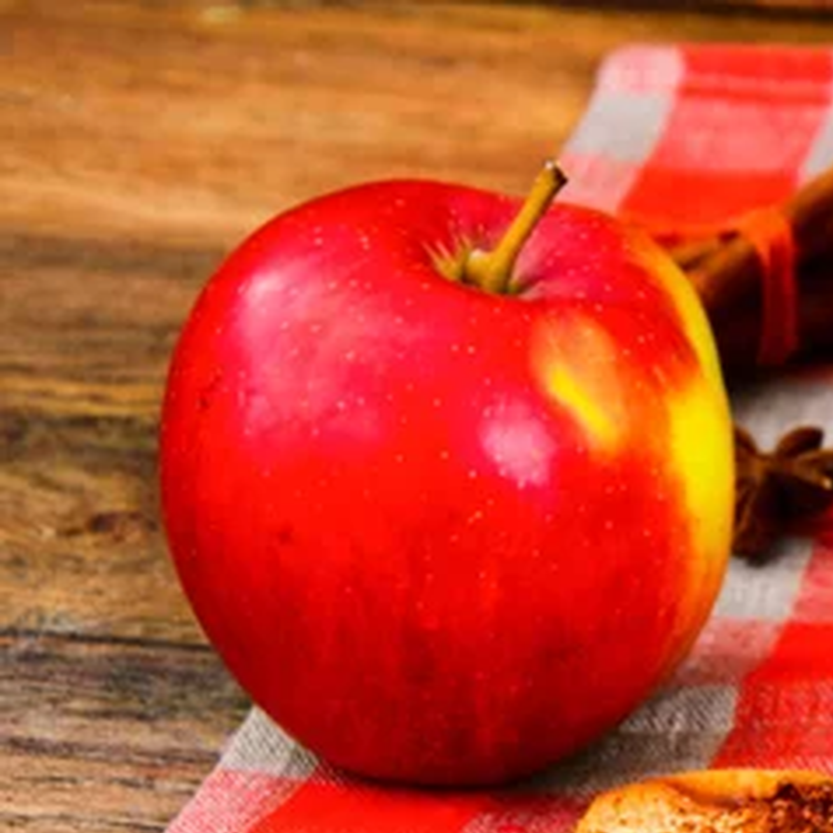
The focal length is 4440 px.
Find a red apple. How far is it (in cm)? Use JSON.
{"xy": [449, 477], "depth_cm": 54.9}
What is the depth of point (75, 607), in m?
0.62
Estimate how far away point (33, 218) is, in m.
0.74
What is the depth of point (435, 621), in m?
0.56
